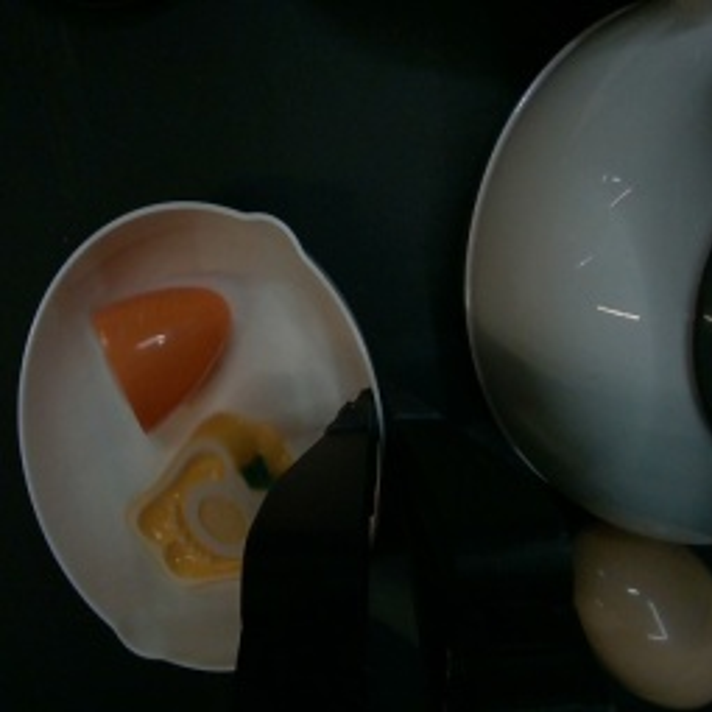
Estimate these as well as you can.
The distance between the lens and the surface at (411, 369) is 0.153 meters.
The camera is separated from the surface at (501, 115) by 0.143 meters.
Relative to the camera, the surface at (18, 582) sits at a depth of 0.164 meters.
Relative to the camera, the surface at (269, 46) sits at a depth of 0.142 meters.
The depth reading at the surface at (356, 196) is 0.147 meters.
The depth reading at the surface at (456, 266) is 0.149 meters.
